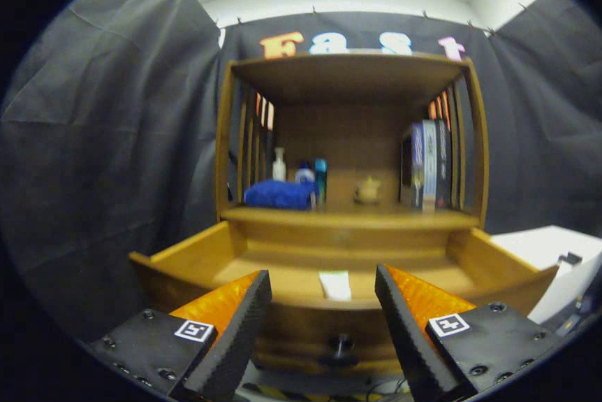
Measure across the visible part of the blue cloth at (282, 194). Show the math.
Real span: about 17.8 cm
Edge pixels: (244, 192), (311, 196)
Span in pixels = sqrt((311 - 244)^2 + (196 - 192)^2) = 67 px
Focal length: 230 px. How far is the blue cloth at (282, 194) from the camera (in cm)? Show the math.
Distance = focal length * real span / span in pixels = 230 * 17.8 / 67 = 61.1 cm
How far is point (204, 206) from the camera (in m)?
1.192
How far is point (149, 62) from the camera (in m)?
0.723
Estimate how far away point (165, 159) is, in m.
0.927
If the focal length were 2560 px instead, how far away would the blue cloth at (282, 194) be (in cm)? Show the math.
Distance = focal length * real span / span in pixels = 2560 * 17.8 / 67 = 680.1 cm
